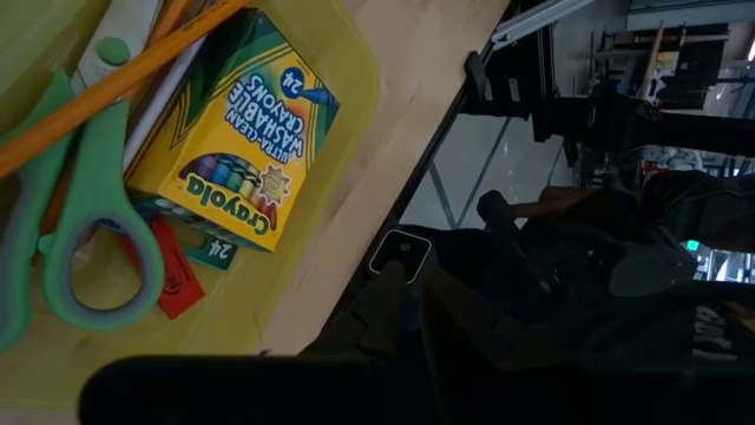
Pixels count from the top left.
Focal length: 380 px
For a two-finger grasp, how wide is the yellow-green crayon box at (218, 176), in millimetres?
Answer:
72 mm
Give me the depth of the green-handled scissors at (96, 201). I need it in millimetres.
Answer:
140 mm
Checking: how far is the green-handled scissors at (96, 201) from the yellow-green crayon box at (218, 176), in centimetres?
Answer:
4.7 cm
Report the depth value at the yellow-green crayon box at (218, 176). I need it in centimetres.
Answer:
17.1 cm
